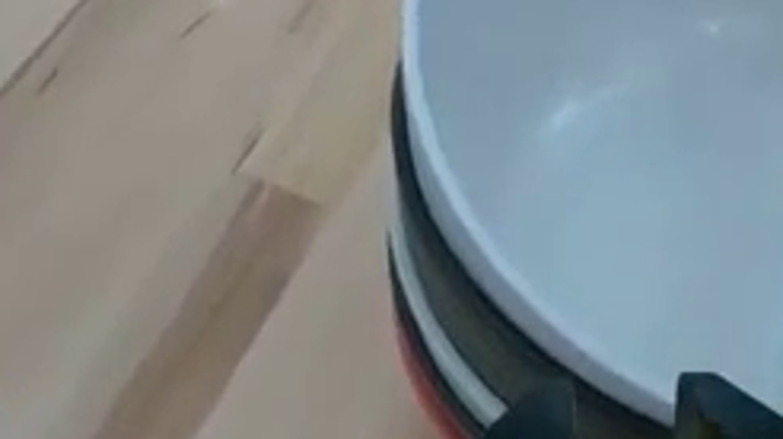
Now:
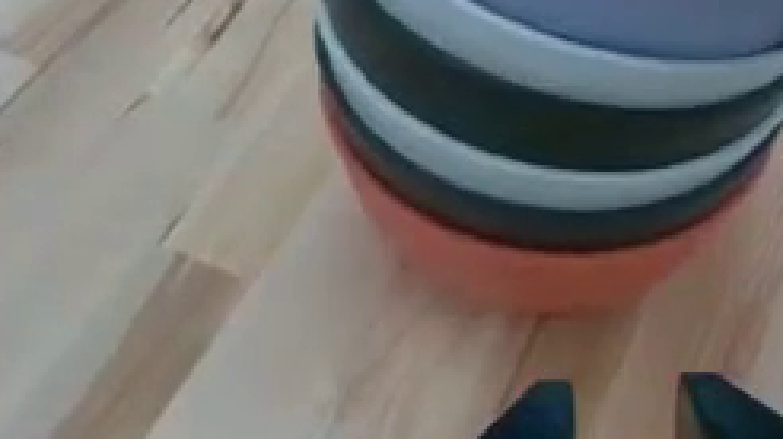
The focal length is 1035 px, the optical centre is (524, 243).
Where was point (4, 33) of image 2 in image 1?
out of view
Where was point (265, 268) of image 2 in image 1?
[348, 192]
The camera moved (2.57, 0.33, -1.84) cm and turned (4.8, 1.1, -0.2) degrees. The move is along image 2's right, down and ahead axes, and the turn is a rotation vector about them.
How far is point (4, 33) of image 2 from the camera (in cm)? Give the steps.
Match in image 1: out of view, so can't triangulate
Depth by eye ≈ 42.8 cm
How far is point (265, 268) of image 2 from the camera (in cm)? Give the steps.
Match in image 1: (348, 192)
Lens distortion: small
Corrected for the turn = (348, 192) rotated by (-4.8, -1.1, 0.2) degrees = (328, 278)
Shift in x = 328 − 265 = 63 px
Pixels from centre = 328 − 524 = -196 px
Depth = (focal length × move right − pixels from centre × move ahead) / shift = (1035 × 2.57 − (-196) × (-1.84)) / 63 = (2659.95 − 360.64) / 63 = 2299.31 / 63 = 36.5 cm
